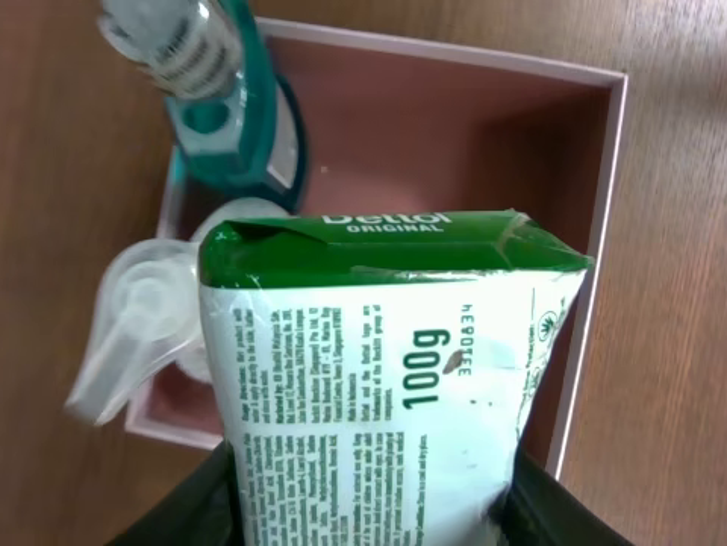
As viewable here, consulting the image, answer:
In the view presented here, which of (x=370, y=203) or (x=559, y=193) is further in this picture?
(x=370, y=203)

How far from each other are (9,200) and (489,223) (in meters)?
0.361

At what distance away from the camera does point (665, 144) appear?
29.0cm

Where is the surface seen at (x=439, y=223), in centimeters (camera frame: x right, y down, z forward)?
(1.1, -0.7, 6.9)

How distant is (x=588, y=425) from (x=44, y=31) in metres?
0.428

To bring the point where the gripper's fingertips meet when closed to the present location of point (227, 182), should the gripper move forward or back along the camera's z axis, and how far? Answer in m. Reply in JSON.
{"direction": "forward", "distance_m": 0.100}

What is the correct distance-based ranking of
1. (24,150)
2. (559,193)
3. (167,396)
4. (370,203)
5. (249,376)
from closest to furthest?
(249,376) → (167,396) → (559,193) → (370,203) → (24,150)

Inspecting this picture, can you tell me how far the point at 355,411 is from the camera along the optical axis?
0.065 meters

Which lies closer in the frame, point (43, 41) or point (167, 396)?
point (167, 396)

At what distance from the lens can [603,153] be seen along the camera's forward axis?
0.217 m

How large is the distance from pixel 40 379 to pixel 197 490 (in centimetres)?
32.0

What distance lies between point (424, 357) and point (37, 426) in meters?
0.353

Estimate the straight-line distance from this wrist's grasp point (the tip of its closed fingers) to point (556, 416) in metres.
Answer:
0.153

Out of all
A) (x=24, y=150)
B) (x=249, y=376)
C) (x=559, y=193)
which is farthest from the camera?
(x=24, y=150)

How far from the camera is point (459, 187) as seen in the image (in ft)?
0.980

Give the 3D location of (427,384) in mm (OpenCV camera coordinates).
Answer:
(9, 15, 65)

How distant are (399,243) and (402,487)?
0.036 m

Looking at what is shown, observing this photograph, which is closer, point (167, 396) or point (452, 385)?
point (452, 385)

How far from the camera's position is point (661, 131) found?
290mm

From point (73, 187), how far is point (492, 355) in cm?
33.6

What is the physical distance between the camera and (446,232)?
0.217ft

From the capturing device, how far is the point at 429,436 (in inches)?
2.69

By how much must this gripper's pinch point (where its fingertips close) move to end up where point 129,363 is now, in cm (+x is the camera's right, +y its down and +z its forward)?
(-7.0, -0.7, 5.2)

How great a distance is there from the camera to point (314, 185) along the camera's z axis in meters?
0.307

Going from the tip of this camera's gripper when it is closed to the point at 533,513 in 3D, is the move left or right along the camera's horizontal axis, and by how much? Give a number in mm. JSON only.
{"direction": "right", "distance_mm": 21}

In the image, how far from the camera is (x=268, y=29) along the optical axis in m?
0.221

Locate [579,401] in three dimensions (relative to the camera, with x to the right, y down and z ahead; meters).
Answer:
(0.130, 0.077, 0.294)
